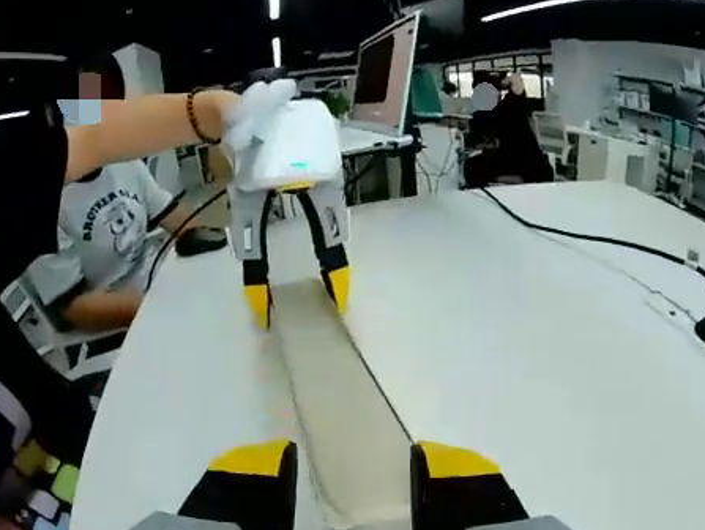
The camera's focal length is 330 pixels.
### Estimate the depth separation of the spot at x=574, y=65 relative to the laptop @ x=388, y=74. (in m)
Roughly 3.253 meters.

### Identify whichever of the spot at x=554, y=305 and the case @ x=336, y=390 lies farther from the camera.
The spot at x=554, y=305.

### Assess if the spot at x=101, y=344 is at a larger distance from the camera than the spot at x=451, y=281. Return a boolean.
True

### What's the spatial distance between the case @ x=336, y=390 and the laptop @ x=388, y=74? (in m)
Roughly 0.593 meters.

### what depth is the spot at x=193, y=409 at
(in m)
Roughly 0.216 meters.

### Depth of the spot at x=142, y=265 from the viewer? (in m)
Roughly 0.661 meters.

